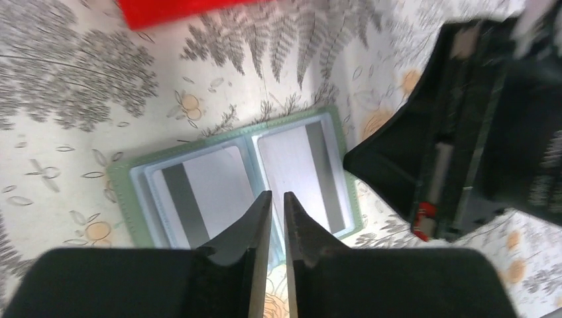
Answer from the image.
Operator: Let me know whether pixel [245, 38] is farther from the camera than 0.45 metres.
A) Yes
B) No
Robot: B
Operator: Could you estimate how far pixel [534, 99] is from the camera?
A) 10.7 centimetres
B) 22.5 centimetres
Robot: A
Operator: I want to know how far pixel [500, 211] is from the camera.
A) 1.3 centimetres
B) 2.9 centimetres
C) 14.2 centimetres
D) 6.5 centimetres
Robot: C
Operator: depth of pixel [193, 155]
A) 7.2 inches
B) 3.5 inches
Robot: A
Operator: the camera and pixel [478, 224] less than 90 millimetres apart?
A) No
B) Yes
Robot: A
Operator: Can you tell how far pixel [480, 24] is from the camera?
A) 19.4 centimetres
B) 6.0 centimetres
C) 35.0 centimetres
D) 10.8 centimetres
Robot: D
